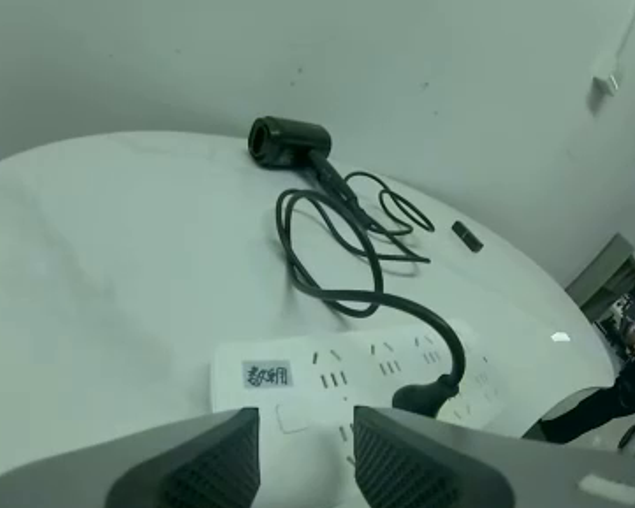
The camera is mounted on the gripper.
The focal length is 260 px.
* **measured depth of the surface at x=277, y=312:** 19.3 centimetres
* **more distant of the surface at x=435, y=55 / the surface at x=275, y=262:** the surface at x=435, y=55
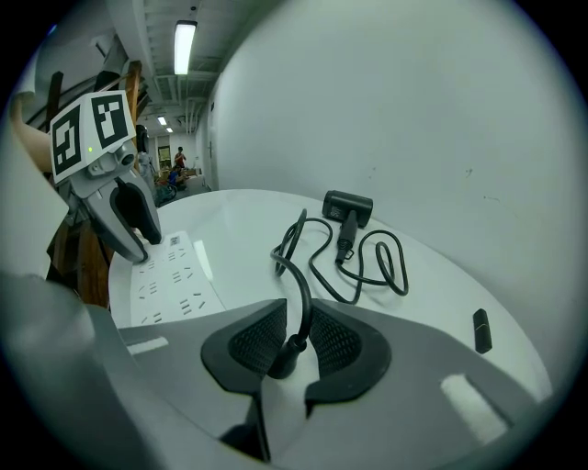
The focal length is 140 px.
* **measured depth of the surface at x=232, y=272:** 17.0 centimetres
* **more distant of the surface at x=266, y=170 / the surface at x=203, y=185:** the surface at x=203, y=185
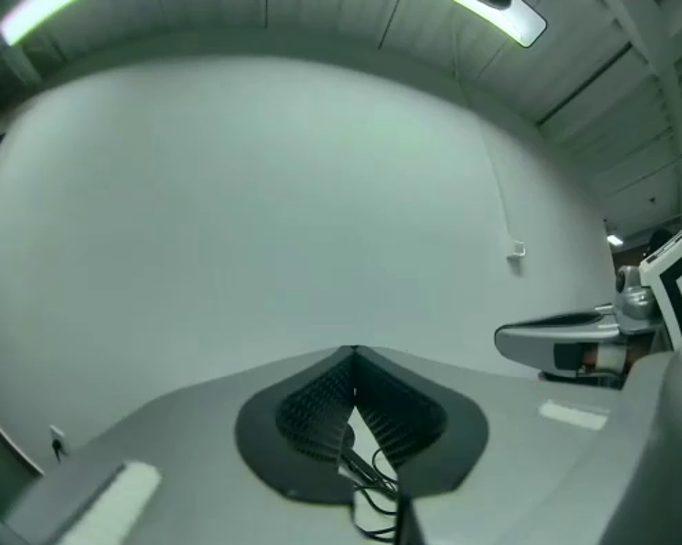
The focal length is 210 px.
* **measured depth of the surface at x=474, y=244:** 67.2 centimetres
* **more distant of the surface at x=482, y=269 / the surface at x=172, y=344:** the surface at x=482, y=269
